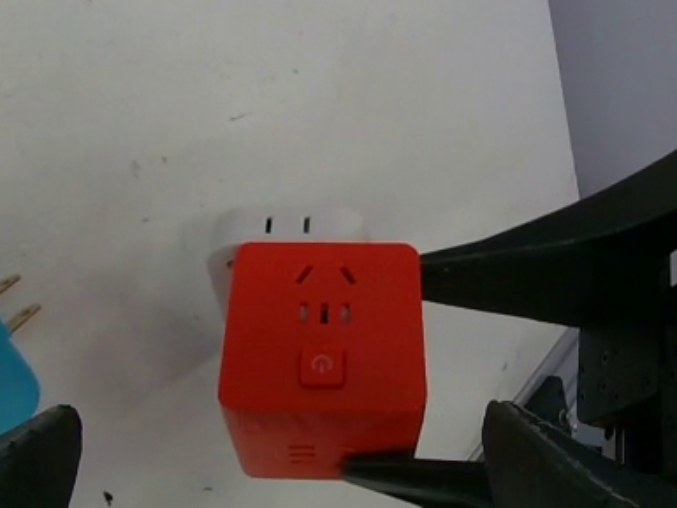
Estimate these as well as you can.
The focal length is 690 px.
Is the miss distance between the gripper's straight path and the red cube socket at most 2 cm?
1) No 2) Yes
1) No
Would the fingertips undershoot the level of the red cube socket were the gripper moved 5.9 cm forward along its axis?
1) No 2) Yes
1) No
